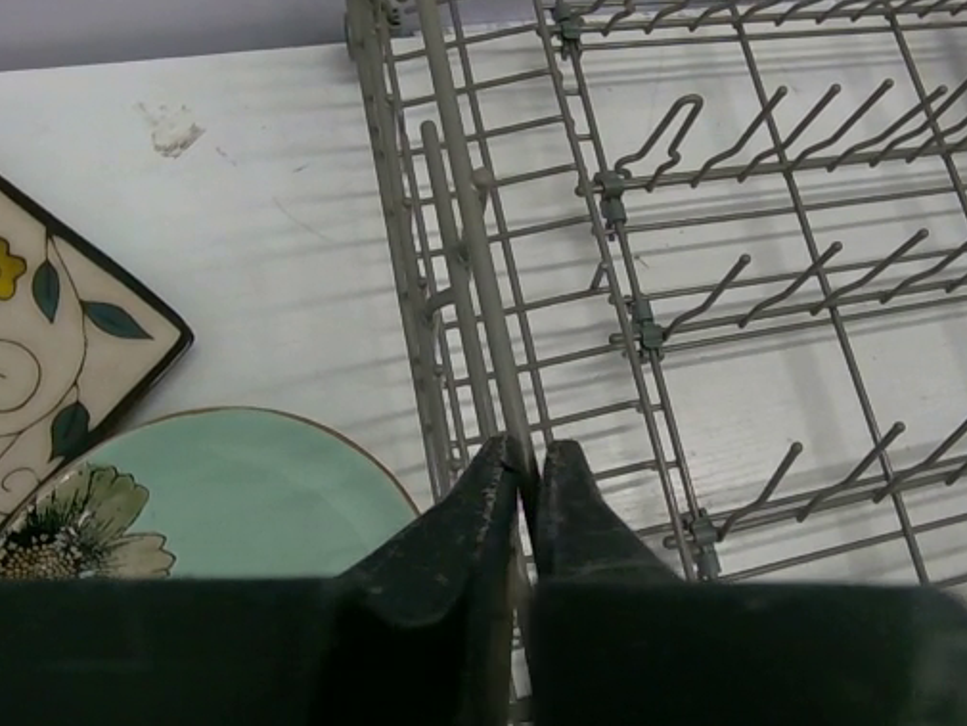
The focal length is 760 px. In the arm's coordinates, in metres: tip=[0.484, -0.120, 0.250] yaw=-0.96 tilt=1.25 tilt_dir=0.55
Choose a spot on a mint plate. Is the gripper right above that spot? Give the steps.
Mint plate: at (194, 489)
Going straight down, the gripper lands at: (463, 573)
Offset right in the picture: about -0.127 m
Offset up in the picture: about 0.034 m
Picture right, in the arm's axes = (cos(yaw), sin(yaw)) = (cos(-0.96), sin(-0.96)) = (0.574, -0.819)
Picture up, in the arm's axes = (-sin(yaw), cos(yaw)) = (0.819, 0.574)
Move = offset right * picture right + offset up * picture up = -0.127 * (0.574, -0.819) + 0.034 * (0.819, 0.574) = (-0.045, 0.124) m
New position = tip + move = (0.484, -0.120) + (-0.045, 0.124) = (0.439, 0.004) m
Length of the move = sqrt((-0.045)^2 + 0.124^2) = 0.132 m
Lined up (within 0.02 m)? 0.132 >= 0.02, so no
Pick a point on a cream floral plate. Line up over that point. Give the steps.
Cream floral plate: at (31, 343)
Going straight down, the gripper lands at: (463, 573)
Offset right in the picture: about -0.211 m
Offset up in the picture: about 0.099 m
Picture right, in the arm's axes = (cos(yaw), sin(yaw)) = (cos(-0.96), sin(-0.96)) = (0.574, -0.819)
Picture up, in the arm's axes = (-sin(yaw), cos(yaw)) = (0.819, 0.574)
Move = offset right * picture right + offset up * picture up = -0.211 * (0.574, -0.819) + 0.099 * (0.819, 0.574) = (-0.040, 0.230) m
New position = tip + move = (0.484, -0.120) + (-0.040, 0.230) = (0.444, 0.110) m
Length of the move = sqrt((-0.040)^2 + 0.230^2) = 0.233 m
Lined up already (within 0.02 m)? 0.233 >= 0.02, so no
